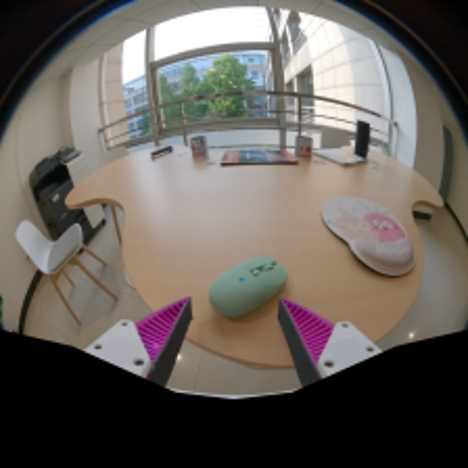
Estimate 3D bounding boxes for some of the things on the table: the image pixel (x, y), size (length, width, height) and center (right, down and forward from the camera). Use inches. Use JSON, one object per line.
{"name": "green computer mouse", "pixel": [241, 289], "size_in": [3.7, 2.0, 1.2], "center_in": [0.7, 2.5, 8.3]}

